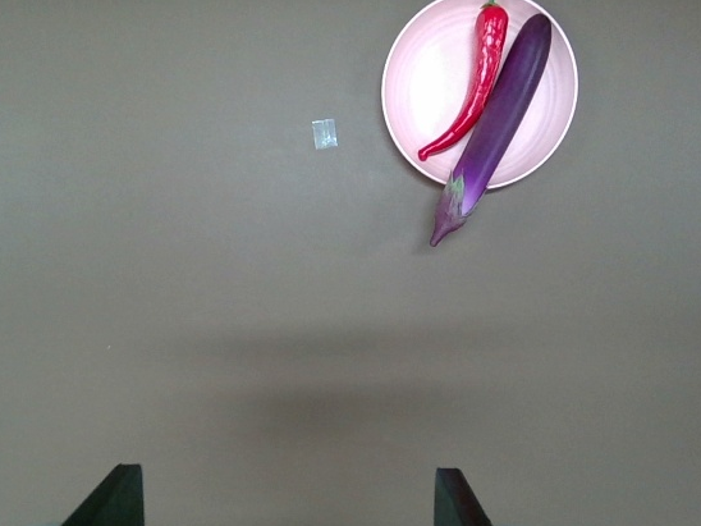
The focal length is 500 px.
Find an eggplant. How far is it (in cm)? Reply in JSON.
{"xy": [525, 65], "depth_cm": 48.2}
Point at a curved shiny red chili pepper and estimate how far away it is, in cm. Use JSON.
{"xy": [493, 21], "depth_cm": 48.9}
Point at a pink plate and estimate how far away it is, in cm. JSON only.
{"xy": [427, 69], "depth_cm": 51.8}
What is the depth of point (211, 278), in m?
0.564
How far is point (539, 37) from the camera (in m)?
0.480
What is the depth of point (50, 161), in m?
0.557
